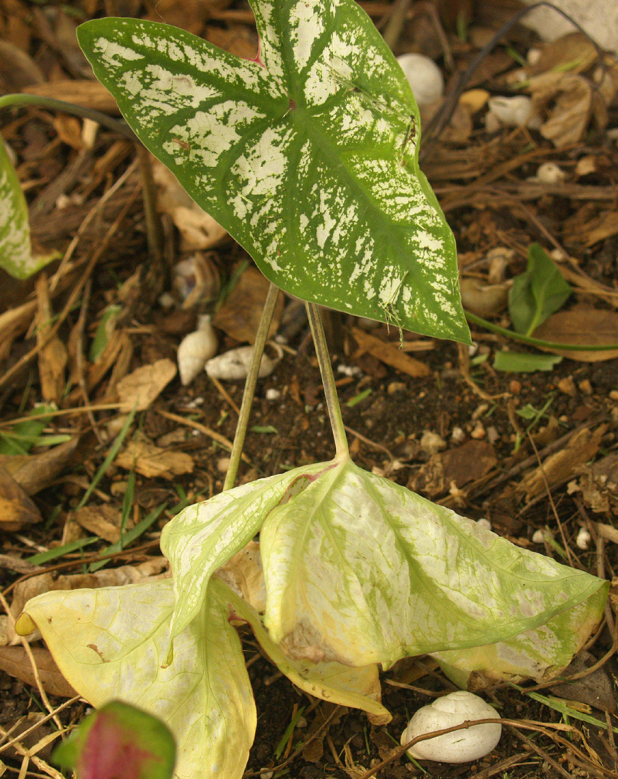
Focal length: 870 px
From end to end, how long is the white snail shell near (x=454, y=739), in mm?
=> I make the white snail shell near (x=454, y=739) about 28 mm.
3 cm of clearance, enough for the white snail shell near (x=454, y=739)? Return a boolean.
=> True
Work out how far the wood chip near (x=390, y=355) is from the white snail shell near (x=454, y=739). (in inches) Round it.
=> Estimated: 6 in.
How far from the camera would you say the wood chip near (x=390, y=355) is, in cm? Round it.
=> I'd say 34 cm.
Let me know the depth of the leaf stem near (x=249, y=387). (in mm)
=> I'd estimate 272 mm.
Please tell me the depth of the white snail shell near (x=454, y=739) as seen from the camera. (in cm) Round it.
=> Depth: 25 cm.
